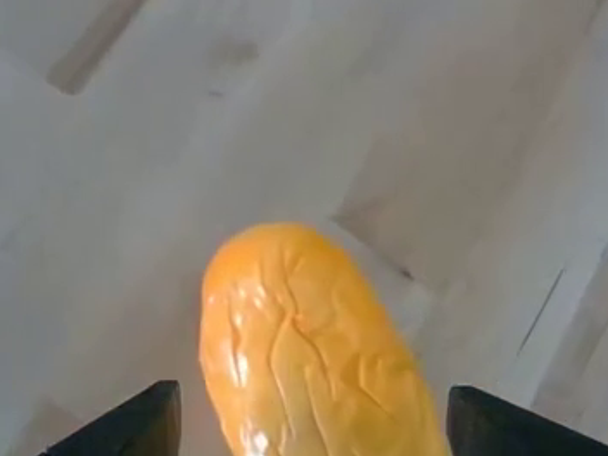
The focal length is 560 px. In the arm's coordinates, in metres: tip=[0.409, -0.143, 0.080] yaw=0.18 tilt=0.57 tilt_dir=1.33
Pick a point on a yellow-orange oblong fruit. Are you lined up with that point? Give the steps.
Yellow-orange oblong fruit: at (316, 387)
Spot straight below the gripper: (299, 406)
Offset right in the image ≈ 0.003 m
Offset up in the image ≈ 0.005 m
Image right, in the arm's axes = (cos(yaw), sin(yaw)) = (cos(0.18), sin(0.18)) = (0.984, 0.179)
Image up, in the arm's axes = (-sin(yaw), cos(yaw)) = (-0.179, 0.984)
Move = offset right * image right + offset up * image up = 0.003 * (0.984, 0.179) + 0.005 * (-0.179, 0.984) = (0.002, 0.005) m
New position = tip + move = (0.409, -0.143) + (0.002, 0.005) = (0.411, -0.138) m
Length of the move = sqrt(0.002^2 + 0.005^2) = 0.005 m
Lined up (within 0.02 m)? 0.005 < 0.02, so yes
